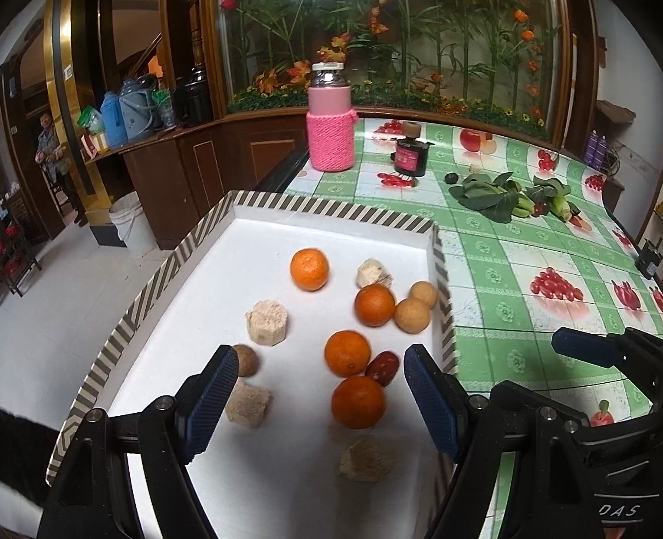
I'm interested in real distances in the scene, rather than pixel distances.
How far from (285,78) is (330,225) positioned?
114.3 cm

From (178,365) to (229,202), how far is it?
0.601 feet

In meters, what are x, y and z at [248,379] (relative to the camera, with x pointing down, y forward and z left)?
(0.074, 0.164, 0.056)

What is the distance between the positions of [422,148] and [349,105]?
0.14 meters

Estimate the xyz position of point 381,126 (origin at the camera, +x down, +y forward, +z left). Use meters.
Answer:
(-0.308, 0.514, -0.109)

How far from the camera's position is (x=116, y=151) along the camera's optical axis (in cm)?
102.6

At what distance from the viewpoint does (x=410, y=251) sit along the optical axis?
0.869 ft

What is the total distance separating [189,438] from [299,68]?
1.32 metres

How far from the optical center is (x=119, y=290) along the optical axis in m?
1.23

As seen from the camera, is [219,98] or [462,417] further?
[219,98]

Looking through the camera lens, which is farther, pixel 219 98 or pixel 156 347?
pixel 219 98

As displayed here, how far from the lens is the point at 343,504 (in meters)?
0.11

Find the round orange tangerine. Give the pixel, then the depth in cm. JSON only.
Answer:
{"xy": [357, 401], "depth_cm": 13.4}

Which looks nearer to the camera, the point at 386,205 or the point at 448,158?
the point at 386,205

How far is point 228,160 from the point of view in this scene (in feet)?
4.11

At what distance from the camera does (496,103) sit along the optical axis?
38.70 inches

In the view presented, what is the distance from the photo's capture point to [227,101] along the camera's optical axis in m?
1.08

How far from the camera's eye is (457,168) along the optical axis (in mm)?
469

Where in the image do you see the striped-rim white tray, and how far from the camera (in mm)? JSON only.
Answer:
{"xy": [329, 207], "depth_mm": 268}
